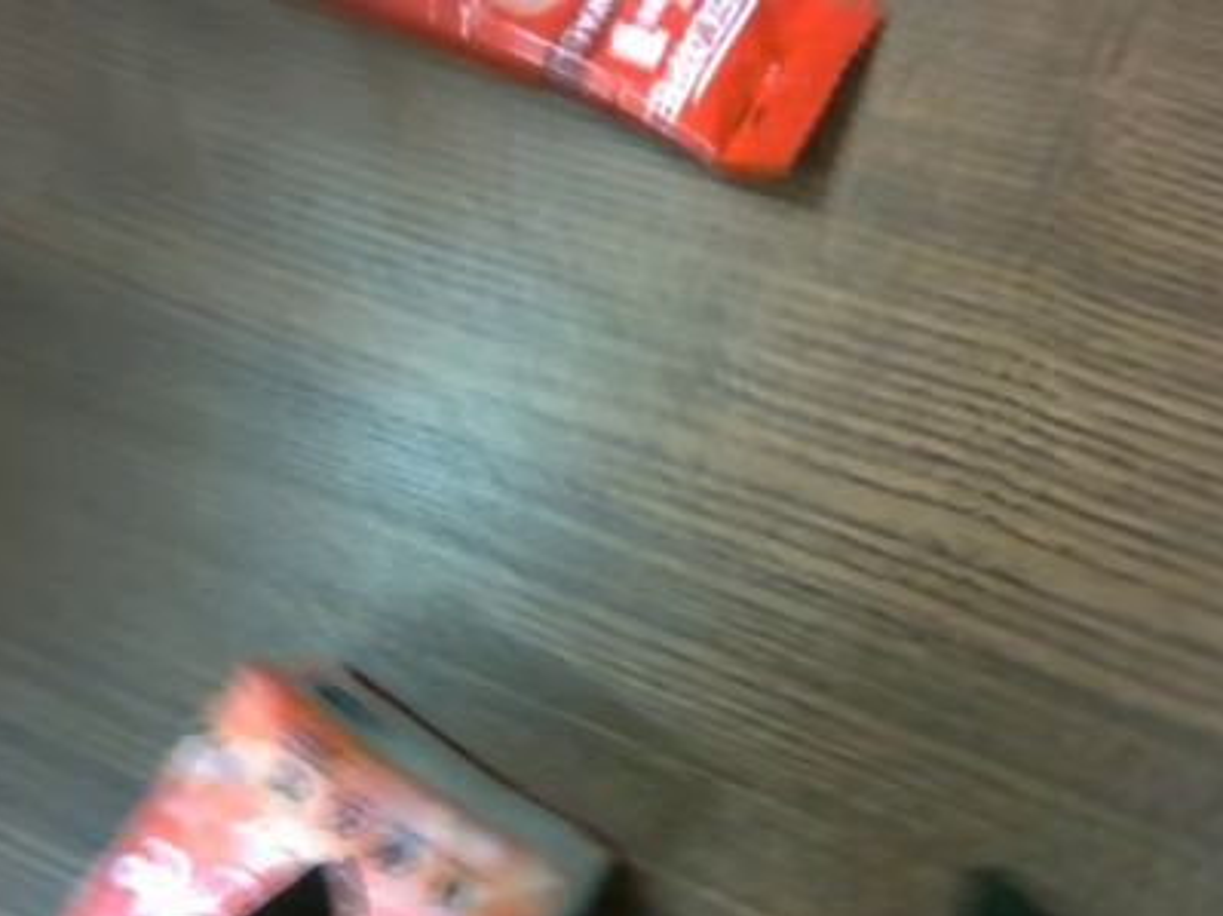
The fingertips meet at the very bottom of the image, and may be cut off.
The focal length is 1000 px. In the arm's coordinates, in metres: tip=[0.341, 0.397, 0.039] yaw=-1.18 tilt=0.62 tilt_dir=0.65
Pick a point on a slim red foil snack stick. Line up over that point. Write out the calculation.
Slim red foil snack stick: pixel (718, 71)
Going straight down, the gripper lands at: (711, 851)
Gap right in the picture ≈ 0.002 m
Gap up in the picture ≈ 0.114 m
Picture right, in the arm's axes = (cos(yaw), sin(yaw)) = (cos(-1.18), sin(-1.18)) = (0.381, -0.925)
Picture up, in the arm's axes = (-sin(yaw), cos(yaw)) = (0.925, 0.381)
Move = gap right · picture right + gap up · picture up = 0.002 · (0.381, -0.925) + 0.114 · (0.925, 0.381) = (0.106, 0.042) m
Target = tip + move = (0.341, 0.397) + (0.106, 0.042) = (0.447, 0.439) m
Distance to move = √(0.106² + 0.042²) = 0.114 m
Already lined up (within 0.02 m)? 0.114 ≥ 0.02, so no
